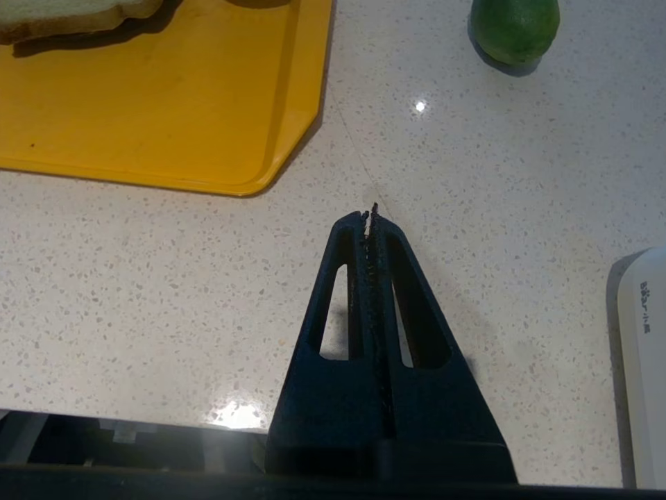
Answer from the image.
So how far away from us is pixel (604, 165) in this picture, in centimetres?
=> roughly 35.2 centimetres
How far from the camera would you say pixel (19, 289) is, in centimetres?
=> roughly 29.2 centimetres
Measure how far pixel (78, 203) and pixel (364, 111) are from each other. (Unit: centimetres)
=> roughly 22.2 centimetres
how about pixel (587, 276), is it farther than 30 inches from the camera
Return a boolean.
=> false
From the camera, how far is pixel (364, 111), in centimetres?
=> roughly 34.5 centimetres
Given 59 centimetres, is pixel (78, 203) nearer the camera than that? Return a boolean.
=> true
